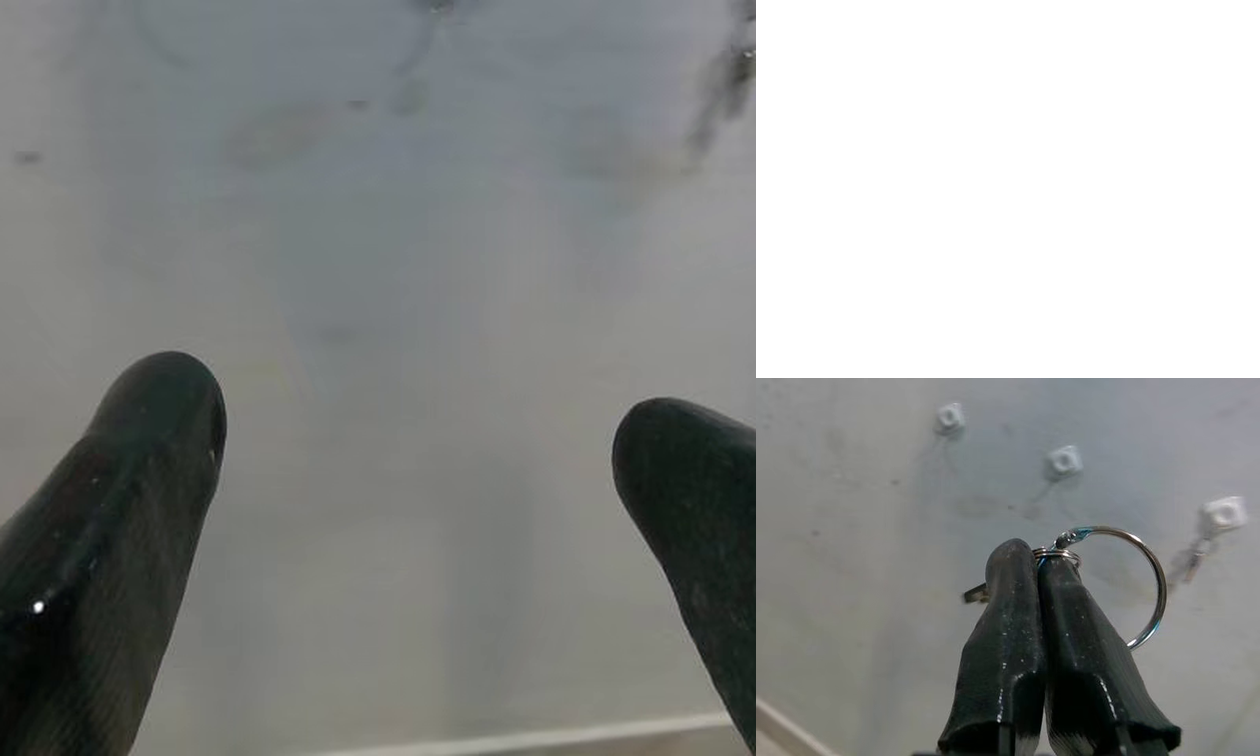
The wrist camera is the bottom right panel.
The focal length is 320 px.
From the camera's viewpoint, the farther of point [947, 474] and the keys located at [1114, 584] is point [947, 474].
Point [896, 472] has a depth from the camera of 24 inches.
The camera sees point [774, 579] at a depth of 33 inches.
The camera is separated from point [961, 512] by 23 inches.
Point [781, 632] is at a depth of 33 inches.
